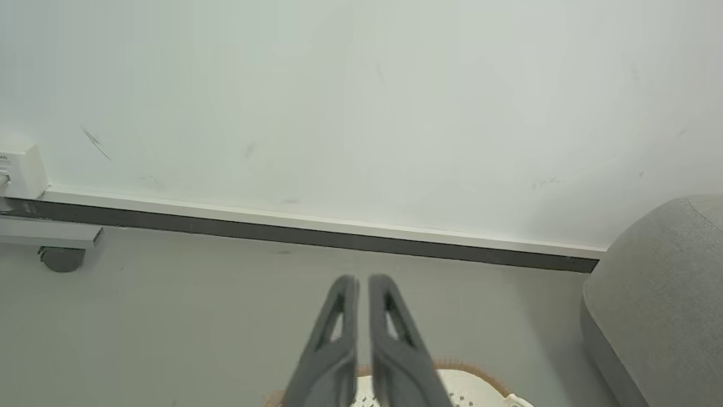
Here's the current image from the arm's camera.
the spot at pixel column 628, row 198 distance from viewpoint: 849 millimetres
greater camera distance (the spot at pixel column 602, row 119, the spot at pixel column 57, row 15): the spot at pixel column 602, row 119
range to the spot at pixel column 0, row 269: 648 millimetres
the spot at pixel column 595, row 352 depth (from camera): 649 millimetres
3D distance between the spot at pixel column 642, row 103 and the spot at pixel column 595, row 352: 445 millimetres
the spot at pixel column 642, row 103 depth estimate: 741 millimetres
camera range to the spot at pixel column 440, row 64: 688 millimetres
